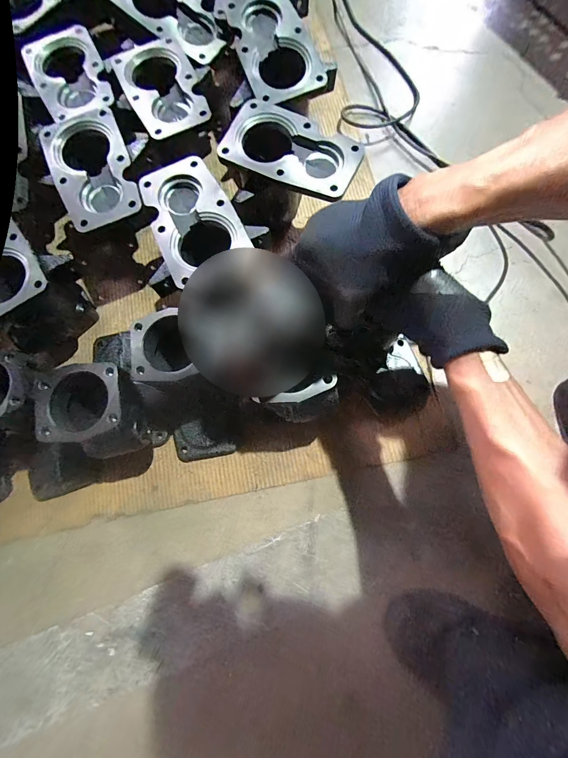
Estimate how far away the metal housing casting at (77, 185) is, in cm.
46.5
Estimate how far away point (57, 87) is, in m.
0.503
